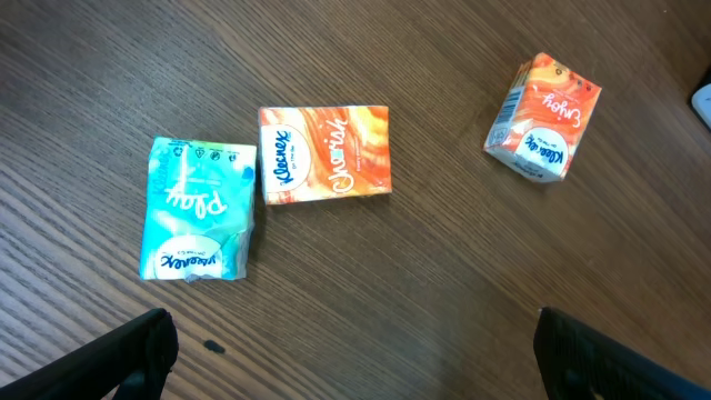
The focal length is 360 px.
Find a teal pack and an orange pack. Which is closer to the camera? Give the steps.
Teal pack: pixel (201, 171), depth ≈ 17.4 cm
Orange pack: pixel (537, 131), depth ≈ 23.4 cm
Comparison: 17.4 < 23.4
Closer: teal pack
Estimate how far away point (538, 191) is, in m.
0.271
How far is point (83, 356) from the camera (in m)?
0.068
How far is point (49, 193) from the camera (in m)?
0.188
